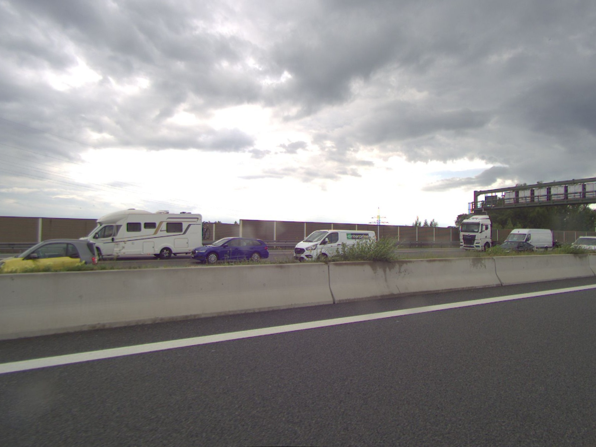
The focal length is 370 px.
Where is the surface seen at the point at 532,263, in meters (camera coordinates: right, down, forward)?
(7.55, 1.24, 12.09)

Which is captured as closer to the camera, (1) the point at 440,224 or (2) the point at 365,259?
(2) the point at 365,259

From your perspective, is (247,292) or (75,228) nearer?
(247,292)

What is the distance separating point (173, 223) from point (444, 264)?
1763 cm

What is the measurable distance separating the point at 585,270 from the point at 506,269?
4.95 metres

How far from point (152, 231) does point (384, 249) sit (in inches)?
687

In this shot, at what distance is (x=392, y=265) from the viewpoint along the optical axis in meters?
8.67

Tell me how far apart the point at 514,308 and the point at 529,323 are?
1101mm

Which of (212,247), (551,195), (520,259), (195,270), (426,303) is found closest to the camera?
(195,270)

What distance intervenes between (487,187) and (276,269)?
5614cm

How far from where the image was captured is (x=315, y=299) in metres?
7.26

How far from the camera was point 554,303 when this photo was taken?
308 inches

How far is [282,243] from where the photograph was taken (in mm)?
39456

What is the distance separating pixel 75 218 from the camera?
3584 cm

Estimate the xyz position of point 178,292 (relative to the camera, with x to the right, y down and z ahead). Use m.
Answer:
(-1.96, 1.10, 5.96)

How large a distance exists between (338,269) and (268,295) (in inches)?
70.3

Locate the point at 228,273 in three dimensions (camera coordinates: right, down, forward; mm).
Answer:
(-1237, 855, 6474)

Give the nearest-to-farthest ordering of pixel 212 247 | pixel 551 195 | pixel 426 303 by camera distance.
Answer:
1. pixel 426 303
2. pixel 212 247
3. pixel 551 195

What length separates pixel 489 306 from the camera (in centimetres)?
737

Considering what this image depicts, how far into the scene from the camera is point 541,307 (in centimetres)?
730

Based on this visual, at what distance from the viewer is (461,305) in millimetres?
7455

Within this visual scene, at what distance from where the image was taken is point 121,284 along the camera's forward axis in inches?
217

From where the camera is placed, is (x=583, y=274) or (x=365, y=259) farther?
(x=583, y=274)
